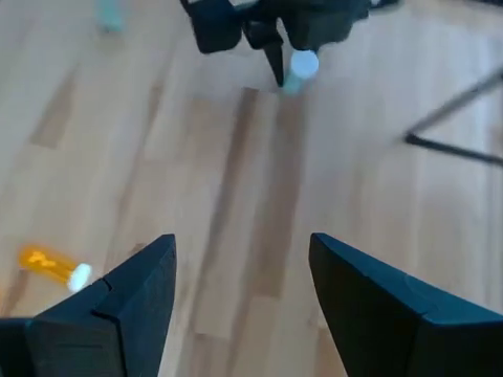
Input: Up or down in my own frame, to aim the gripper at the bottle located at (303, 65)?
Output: It's up.
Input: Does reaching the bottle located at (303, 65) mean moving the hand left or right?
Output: The answer is right.
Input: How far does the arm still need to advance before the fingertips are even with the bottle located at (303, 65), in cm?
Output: 26.7 cm along the approach axis.
